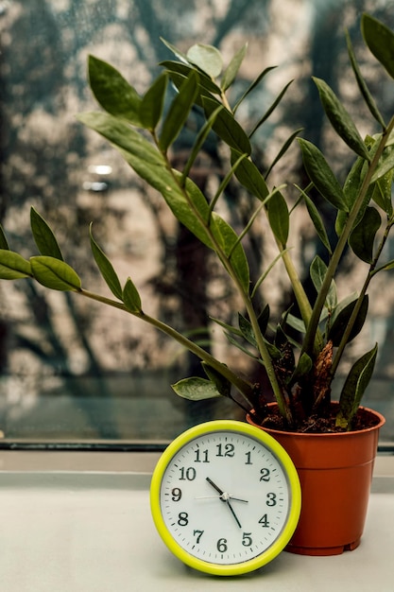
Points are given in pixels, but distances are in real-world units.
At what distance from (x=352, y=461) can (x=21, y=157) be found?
0.62m

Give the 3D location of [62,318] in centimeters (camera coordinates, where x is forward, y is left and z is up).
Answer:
(96, 20, -3)

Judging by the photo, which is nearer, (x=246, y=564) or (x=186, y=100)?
(x=186, y=100)

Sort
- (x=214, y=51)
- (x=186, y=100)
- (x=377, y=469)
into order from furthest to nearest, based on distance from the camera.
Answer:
(x=377, y=469) → (x=214, y=51) → (x=186, y=100)

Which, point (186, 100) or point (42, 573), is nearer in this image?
point (186, 100)

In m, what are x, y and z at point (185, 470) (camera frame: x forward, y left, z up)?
(0.65, 0.01, -0.17)

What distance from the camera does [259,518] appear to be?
2.12 ft

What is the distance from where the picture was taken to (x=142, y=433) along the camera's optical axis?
98 centimetres

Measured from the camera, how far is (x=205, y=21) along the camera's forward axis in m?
0.93

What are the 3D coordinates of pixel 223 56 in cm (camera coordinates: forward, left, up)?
(93, -4, 34)

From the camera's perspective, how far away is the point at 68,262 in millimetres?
962

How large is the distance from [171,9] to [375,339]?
0.55m

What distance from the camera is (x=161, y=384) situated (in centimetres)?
97

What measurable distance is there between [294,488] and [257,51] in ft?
1.98

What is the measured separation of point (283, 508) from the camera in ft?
2.12

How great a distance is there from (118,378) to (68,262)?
0.19m

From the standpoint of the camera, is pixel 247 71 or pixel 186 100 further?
pixel 247 71

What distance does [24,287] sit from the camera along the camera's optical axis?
96 centimetres

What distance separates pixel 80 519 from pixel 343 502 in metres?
0.32

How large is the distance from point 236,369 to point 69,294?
268 millimetres

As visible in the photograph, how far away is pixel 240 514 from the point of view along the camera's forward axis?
2.12ft

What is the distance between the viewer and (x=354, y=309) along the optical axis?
27.2 inches

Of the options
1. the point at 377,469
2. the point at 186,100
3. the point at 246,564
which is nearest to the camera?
the point at 186,100
